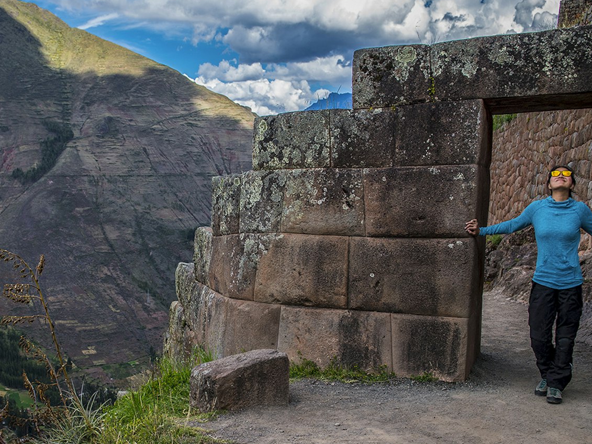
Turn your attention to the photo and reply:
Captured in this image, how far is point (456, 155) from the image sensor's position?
619 centimetres

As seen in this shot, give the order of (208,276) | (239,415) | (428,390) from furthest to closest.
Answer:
(208,276), (428,390), (239,415)

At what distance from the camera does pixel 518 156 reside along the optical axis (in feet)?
51.3

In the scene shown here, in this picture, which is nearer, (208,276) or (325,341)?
(325,341)

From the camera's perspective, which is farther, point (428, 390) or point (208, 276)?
point (208, 276)

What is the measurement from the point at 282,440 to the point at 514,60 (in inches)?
154

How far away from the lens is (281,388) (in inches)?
210

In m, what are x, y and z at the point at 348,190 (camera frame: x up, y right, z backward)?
(0.31, 0.51, -6.45)

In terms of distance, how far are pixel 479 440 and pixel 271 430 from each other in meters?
1.45

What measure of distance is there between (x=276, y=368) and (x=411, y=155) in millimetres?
2443

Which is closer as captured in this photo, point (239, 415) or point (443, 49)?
point (239, 415)

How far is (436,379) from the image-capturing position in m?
6.18

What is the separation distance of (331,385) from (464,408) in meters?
1.22

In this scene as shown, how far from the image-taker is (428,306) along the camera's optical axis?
621 centimetres

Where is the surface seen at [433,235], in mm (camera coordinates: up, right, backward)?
(-124, 1278, -6223)

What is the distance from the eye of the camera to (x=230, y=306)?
275 inches

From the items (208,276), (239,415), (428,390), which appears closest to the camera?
(239,415)

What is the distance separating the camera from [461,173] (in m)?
6.16

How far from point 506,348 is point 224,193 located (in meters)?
3.78

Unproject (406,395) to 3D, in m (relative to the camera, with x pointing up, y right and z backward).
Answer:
(-1.52, 0.96, -5.82)

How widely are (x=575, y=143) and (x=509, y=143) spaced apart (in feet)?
16.6

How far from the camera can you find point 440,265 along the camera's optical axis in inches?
243

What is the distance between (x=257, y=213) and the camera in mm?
6844
